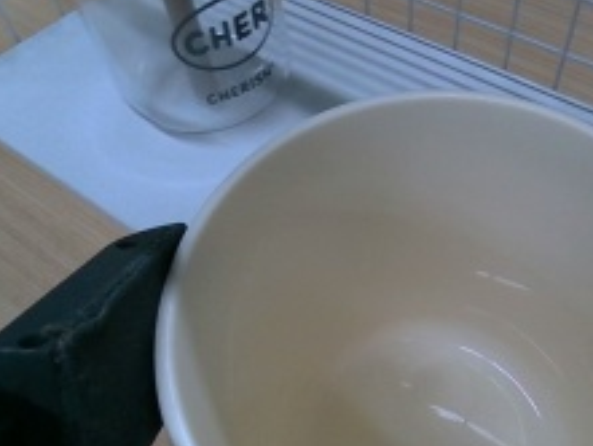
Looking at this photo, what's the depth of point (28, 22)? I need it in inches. Approximately 13.7 inches.
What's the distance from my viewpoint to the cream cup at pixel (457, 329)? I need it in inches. The camera is 4.9 inches from the cream cup at pixel (457, 329).
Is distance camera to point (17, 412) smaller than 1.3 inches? nope
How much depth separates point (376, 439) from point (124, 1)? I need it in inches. 3.2 inches more distance.
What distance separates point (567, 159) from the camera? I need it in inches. The camera is 3.6 inches from point (567, 159).
